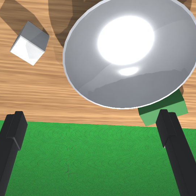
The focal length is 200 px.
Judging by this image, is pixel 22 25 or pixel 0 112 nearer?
pixel 22 25

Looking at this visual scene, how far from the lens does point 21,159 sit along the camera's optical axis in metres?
2.365

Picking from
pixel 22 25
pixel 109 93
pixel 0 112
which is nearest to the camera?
pixel 22 25

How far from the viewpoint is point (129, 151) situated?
7.527 ft

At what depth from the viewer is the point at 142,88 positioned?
353mm

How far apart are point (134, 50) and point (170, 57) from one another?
0.192 ft

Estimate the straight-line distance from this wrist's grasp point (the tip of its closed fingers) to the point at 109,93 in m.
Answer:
0.217

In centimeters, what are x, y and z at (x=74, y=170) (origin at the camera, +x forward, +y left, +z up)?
(259.7, 31.4, -95.4)

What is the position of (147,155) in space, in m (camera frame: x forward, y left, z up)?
(2.367, -0.604, -0.695)

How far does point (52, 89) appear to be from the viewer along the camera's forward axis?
39.2 cm

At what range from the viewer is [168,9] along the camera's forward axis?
257 mm

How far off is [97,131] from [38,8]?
5.813ft

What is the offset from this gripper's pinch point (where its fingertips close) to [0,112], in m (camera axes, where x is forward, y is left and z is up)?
(0.299, 0.213, -0.019)

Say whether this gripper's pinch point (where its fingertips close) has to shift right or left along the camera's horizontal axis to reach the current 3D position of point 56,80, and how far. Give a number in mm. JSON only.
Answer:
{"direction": "left", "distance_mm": 76}

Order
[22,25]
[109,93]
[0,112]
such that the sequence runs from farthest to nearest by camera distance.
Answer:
1. [0,112]
2. [109,93]
3. [22,25]

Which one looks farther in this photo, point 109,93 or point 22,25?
point 109,93

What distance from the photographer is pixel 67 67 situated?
0.286 m

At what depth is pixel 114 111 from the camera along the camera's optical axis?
1.462 ft

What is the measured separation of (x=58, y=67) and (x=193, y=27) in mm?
223

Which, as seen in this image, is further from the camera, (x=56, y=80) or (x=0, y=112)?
(x=0, y=112)

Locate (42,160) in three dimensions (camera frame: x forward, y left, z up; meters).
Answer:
(2.398, 0.681, -0.770)

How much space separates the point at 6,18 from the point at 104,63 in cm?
16.6

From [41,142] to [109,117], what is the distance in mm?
1812

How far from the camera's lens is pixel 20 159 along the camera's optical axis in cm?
235.8

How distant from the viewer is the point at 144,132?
2.022 metres

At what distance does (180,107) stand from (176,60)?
0.108 meters
